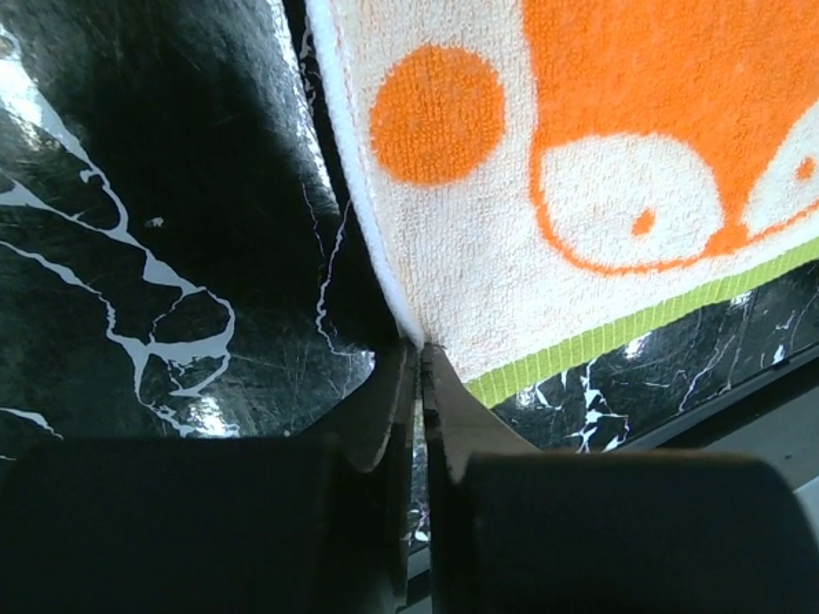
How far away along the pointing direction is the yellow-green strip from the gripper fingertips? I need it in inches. 0.5 in.
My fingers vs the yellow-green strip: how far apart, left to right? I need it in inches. Right by 1.7 in.
